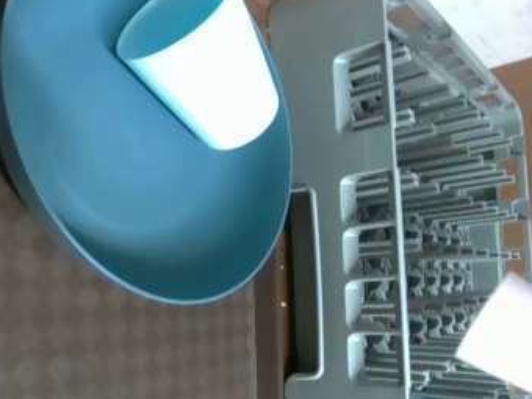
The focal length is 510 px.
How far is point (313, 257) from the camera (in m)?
0.400
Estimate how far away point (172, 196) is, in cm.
32.6
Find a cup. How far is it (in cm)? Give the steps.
Location: (190, 46)
Opposite edges: (166, 104), (252, 22)
Span in the image = sqrt((252 - 166)**2 + (104 - 22)**2) = 119 px
Actual span ~ 6.8 cm
Depth = focal length * actual span / span in the image = 510 * 6.8 / 119 = 29.1 cm
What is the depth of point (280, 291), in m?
0.414
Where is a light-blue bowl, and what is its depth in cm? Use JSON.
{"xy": [165, 207], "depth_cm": 32.1}
